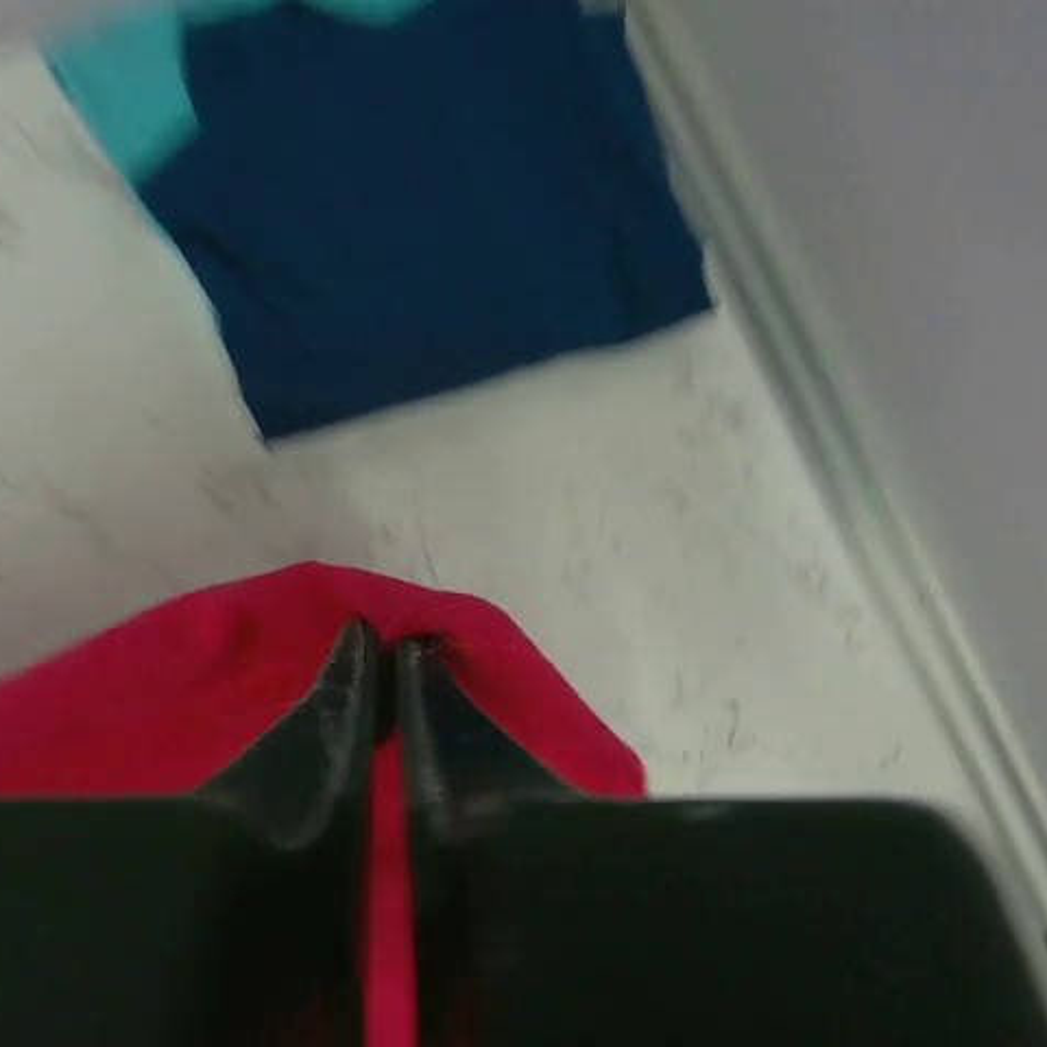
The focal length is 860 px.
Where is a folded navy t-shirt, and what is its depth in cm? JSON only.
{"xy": [426, 197], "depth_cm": 38.3}
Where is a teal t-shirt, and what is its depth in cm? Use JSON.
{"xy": [123, 83], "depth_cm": 40.5}
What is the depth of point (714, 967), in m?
0.03
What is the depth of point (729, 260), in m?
0.45
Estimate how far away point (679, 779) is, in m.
0.40
